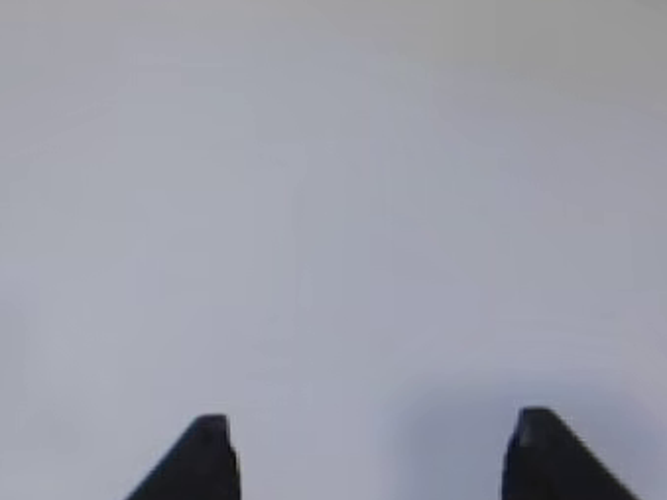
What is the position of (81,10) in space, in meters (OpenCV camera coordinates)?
(-0.132, -0.126, 0.514)

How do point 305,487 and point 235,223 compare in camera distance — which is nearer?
point 305,487

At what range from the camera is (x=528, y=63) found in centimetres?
47.4

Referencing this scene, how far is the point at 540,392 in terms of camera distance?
39.6 centimetres

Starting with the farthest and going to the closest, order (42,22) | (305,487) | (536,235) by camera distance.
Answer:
(42,22), (536,235), (305,487)

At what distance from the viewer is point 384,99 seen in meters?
0.471

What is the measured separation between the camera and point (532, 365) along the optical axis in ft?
1.317

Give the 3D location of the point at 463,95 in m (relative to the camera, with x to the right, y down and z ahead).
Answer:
(0.064, -0.076, 0.469)

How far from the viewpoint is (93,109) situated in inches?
19.03

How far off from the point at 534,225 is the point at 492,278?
0.109 feet

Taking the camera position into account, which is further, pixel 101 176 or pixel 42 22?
pixel 42 22

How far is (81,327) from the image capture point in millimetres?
428

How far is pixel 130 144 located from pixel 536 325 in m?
0.212

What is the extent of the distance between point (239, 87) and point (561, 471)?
15.88 inches

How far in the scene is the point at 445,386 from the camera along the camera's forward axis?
0.401m

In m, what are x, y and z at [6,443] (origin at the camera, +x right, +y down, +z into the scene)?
(-0.134, 0.080, 0.407)

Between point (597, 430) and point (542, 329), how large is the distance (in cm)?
4.8

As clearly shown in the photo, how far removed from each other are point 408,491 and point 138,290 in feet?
0.489

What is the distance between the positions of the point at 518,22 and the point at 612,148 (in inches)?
3.41

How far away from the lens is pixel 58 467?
400 mm

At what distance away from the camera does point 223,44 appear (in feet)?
1.626

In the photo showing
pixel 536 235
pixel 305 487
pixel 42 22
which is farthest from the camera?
pixel 42 22

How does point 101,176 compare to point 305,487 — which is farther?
point 101,176
